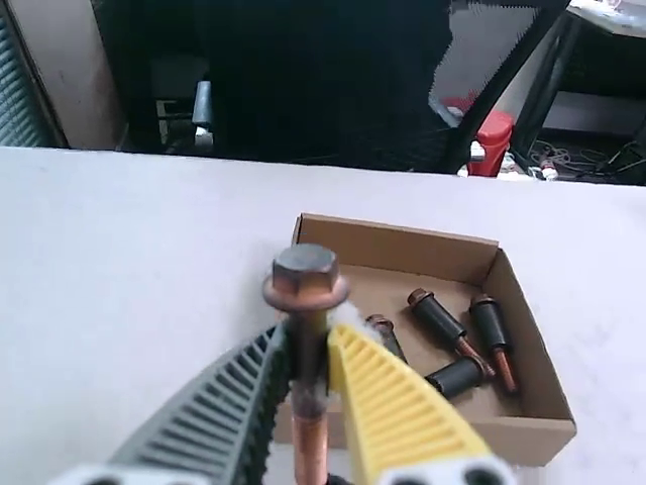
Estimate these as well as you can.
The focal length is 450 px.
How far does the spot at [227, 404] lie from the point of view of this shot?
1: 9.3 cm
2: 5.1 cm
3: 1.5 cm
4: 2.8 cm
1
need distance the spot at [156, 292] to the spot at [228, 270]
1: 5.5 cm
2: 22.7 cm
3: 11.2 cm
1
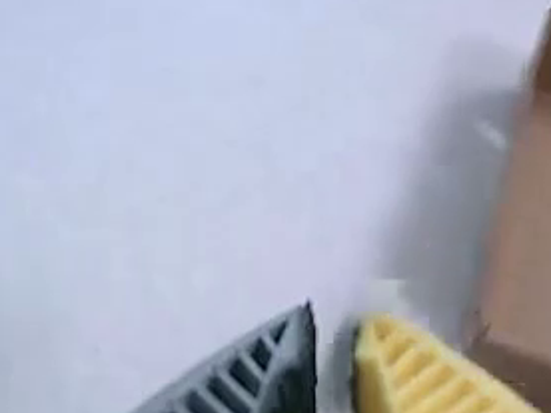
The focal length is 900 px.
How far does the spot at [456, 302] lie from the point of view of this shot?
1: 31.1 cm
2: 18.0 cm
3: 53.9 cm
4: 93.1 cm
1
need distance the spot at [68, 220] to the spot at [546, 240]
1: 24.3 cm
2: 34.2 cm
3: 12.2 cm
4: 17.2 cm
4
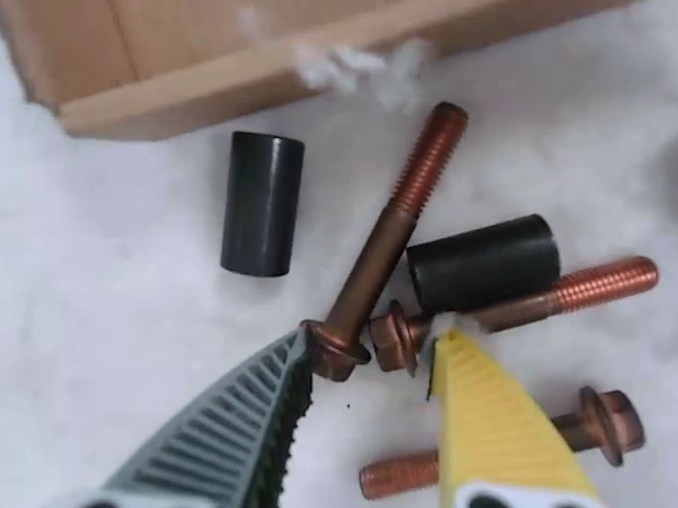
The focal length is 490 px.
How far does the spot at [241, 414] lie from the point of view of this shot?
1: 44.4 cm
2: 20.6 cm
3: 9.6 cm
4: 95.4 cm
3
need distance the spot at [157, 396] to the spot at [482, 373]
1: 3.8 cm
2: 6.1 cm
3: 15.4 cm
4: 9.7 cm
4
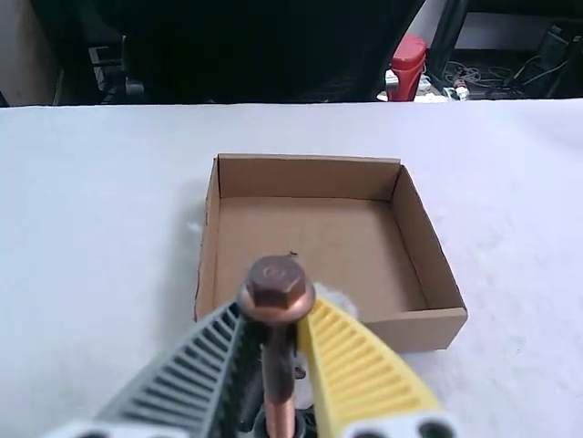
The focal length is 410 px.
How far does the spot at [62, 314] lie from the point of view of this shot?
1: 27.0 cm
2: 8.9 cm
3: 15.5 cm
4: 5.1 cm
1
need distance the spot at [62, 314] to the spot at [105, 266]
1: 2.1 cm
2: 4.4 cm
2
